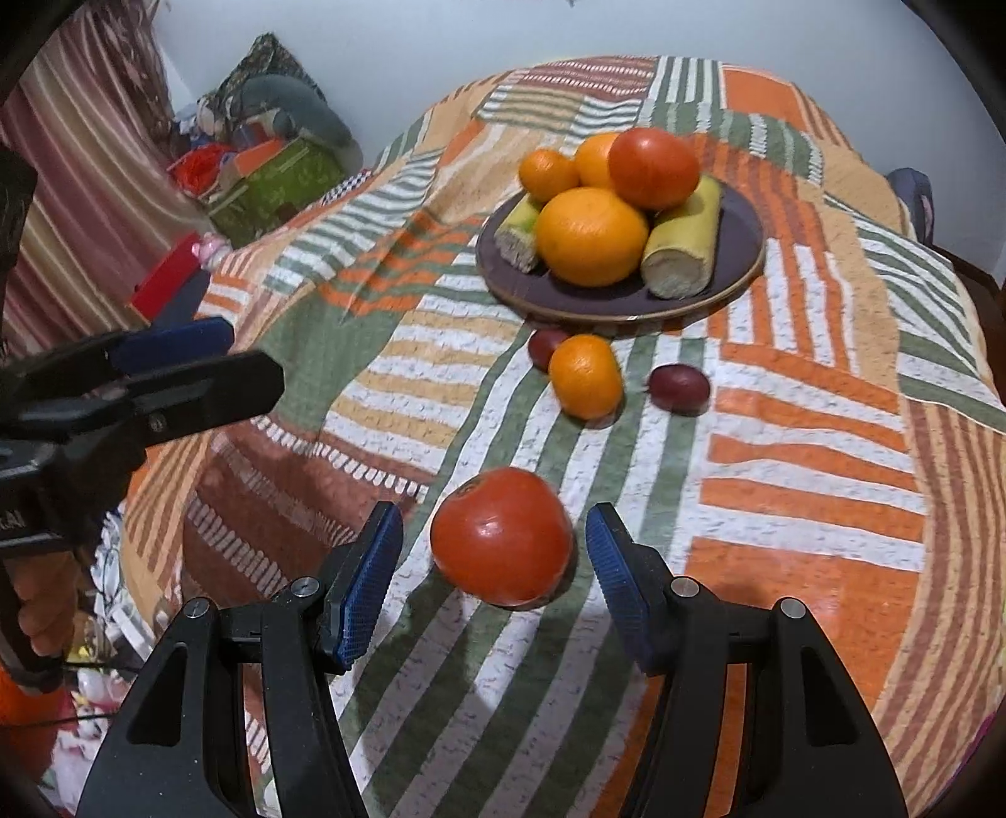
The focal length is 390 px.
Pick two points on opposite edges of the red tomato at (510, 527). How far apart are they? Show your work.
True size ≈ 4.1 cm
Endpoints: (473, 596), (538, 476)
Apparent size = √((538 - 473)² + (596 - 476)²) = 136 px
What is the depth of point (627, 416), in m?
0.157
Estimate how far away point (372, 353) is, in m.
0.239
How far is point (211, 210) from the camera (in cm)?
110.8
